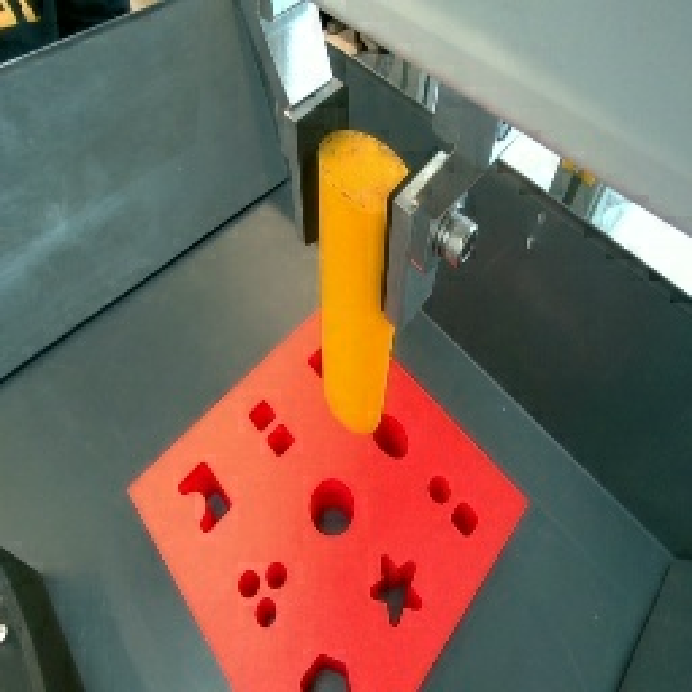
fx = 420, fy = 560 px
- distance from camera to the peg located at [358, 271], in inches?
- roughly 5.4 inches
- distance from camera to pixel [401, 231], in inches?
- roughly 4.5 inches
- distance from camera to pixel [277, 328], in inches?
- roughly 18.7 inches
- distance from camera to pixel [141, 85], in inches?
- roughly 19.3 inches
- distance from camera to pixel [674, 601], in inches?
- roughly 12.9 inches
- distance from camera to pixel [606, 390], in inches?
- roughly 14.4 inches
